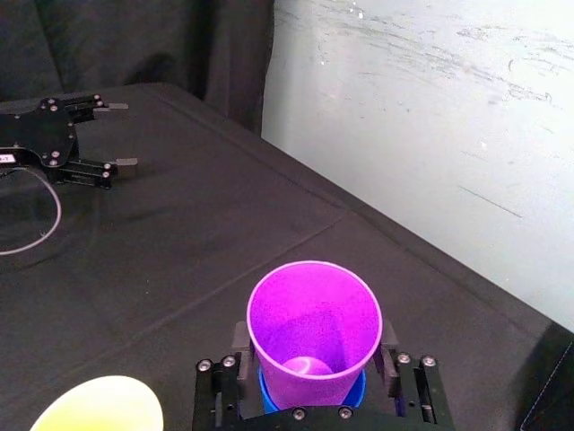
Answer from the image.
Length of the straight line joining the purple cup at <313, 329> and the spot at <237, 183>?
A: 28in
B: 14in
B
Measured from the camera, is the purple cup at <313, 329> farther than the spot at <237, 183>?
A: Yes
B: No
B
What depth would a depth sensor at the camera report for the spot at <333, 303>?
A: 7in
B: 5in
A
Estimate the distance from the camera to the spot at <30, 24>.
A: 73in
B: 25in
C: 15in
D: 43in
B
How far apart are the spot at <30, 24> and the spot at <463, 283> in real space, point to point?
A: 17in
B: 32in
B
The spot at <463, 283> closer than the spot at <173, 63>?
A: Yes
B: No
A
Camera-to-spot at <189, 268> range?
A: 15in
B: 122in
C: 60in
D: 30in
A
